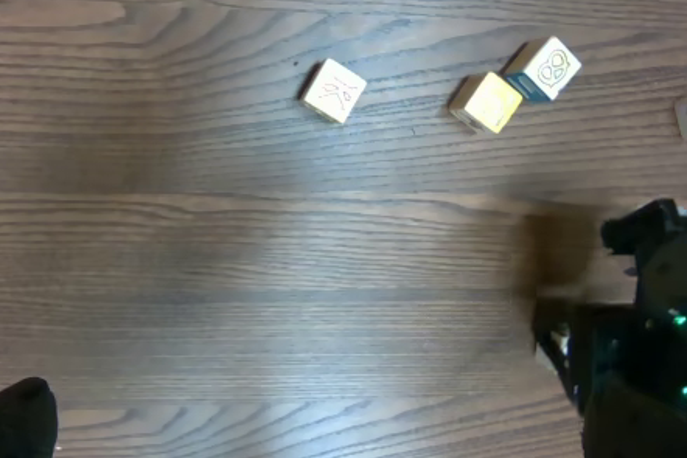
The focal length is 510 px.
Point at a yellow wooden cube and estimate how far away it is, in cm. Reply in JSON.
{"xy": [485, 103], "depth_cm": 32.7}
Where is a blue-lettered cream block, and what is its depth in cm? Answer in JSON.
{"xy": [544, 67], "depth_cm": 32.6}
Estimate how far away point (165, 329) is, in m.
0.364
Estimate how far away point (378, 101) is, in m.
0.349
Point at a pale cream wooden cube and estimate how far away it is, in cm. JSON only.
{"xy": [336, 87], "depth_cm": 31.4}
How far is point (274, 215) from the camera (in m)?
0.356
